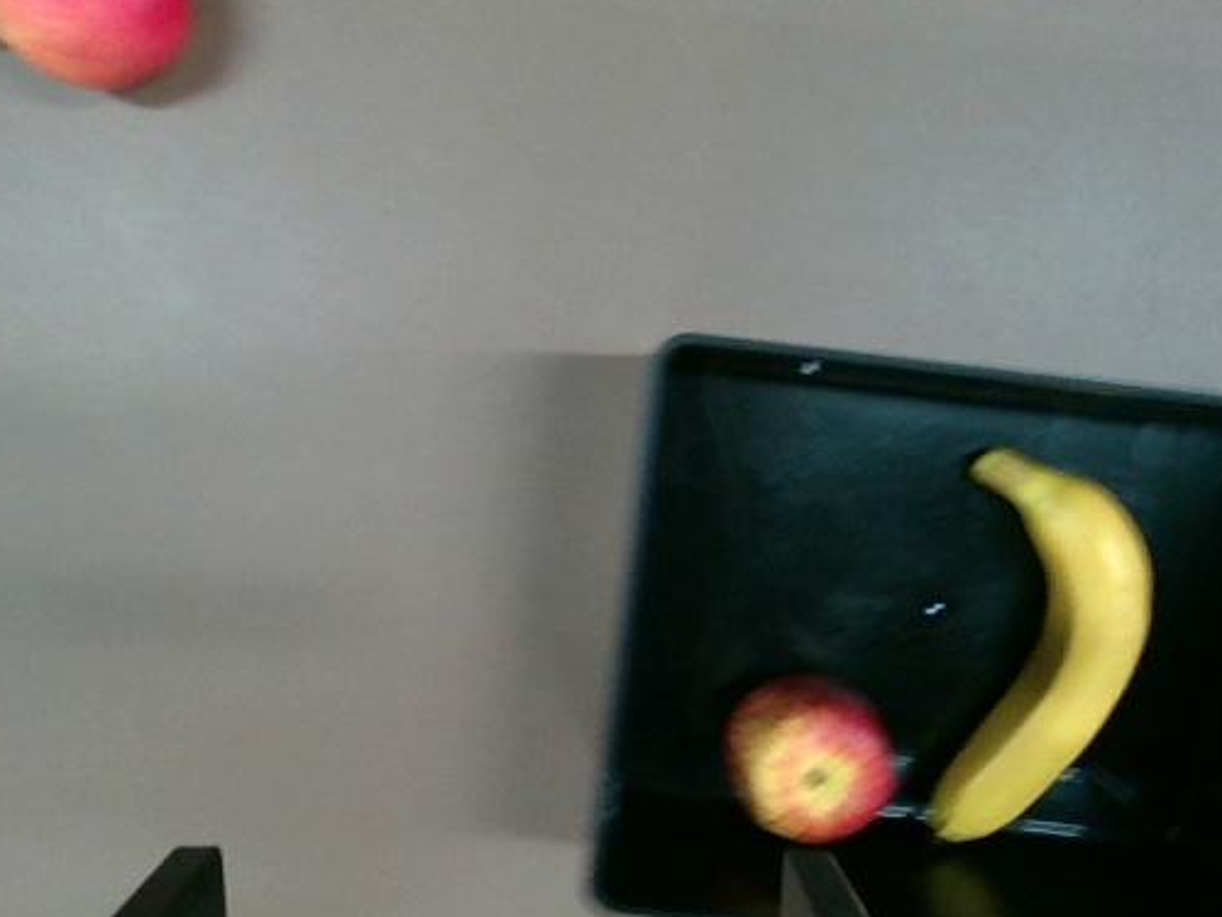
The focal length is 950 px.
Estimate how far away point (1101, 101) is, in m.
0.415
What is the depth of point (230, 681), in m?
0.491
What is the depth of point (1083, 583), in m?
0.427
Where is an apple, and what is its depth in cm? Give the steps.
Pixel: (807, 747)
Opposite edges: (789, 675), (830, 838)
Apparent size = sqrt((830 - 789)**2 + (838 - 675)**2) = 168 px
Physical size ~ 7.5 cm
Depth = focal length * physical size / apparent size = 950 * 7.5 / 168 = 42.4 cm
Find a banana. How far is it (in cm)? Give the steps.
Pixel: (1088, 544)
Opposite edges: (1029, 805), (1069, 475)
Apparent size = sqrt((1069 - 1029)**2 + (805 - 475)**2) = 332 px
Physical size ~ 15.6 cm
Depth = focal length * physical size / apparent size = 950 * 15.6 / 332 = 44.6 cm
